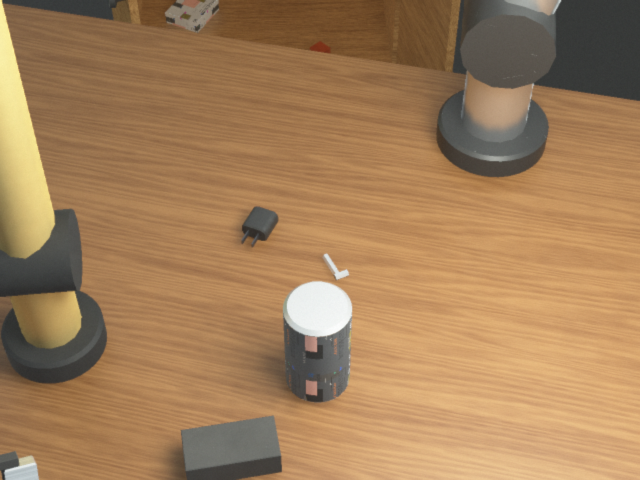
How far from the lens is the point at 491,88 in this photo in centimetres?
126.6

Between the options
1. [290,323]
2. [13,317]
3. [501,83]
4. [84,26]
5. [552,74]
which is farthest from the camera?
[552,74]

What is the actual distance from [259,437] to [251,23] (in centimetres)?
142.1

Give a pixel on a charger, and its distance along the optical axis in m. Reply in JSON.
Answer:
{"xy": [259, 224], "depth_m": 1.259}

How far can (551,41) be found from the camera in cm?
118.3

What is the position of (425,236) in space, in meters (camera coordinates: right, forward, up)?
(0.121, 1.273, 0.004)

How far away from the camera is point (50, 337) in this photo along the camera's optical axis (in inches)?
43.91

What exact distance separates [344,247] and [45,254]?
1.210 ft

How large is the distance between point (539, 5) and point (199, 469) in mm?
593

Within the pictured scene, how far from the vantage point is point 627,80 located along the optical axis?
2.601 meters

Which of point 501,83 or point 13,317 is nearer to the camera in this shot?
point 13,317

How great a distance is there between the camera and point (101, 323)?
3.779ft

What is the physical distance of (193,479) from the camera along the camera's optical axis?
105.3 cm

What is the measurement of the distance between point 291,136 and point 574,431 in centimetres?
51.4

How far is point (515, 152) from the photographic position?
1.314 metres

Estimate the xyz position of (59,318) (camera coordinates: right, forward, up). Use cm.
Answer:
(-25.9, 110.1, -7.8)

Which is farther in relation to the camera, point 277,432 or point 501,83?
point 501,83

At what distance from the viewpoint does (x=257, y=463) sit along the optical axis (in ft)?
3.453
